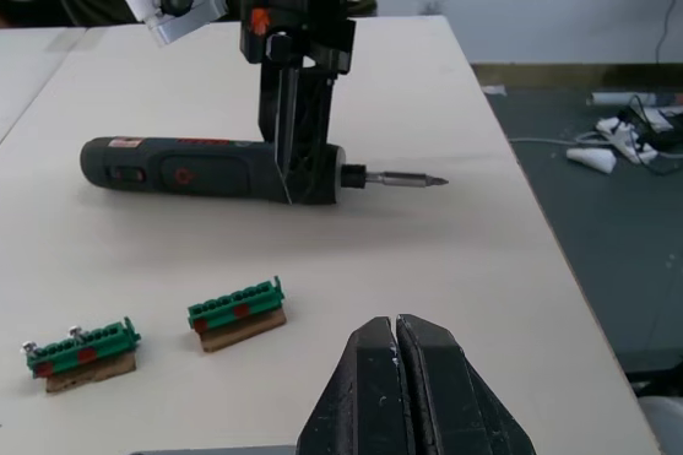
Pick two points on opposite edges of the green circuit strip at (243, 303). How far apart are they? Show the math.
Physical span ≈ 4.6 cm
Edge pixels: (189, 323), (281, 290)
Span in pixels = √((281 − 189)² + (323 − 290)²) = 98 px
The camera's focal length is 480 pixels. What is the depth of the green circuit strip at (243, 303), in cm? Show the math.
Distance = focal length × physical span ÷ span in pixels = 480 × 4.6 ÷ 98 = 22.5 cm
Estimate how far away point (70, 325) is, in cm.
24.1
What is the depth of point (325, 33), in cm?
22.2
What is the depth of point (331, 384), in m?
0.075
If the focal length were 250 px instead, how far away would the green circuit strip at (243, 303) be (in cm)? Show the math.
Distance = focal length × physical span ÷ span in pixels = 250 × 4.6 ÷ 98 = 11.7 cm
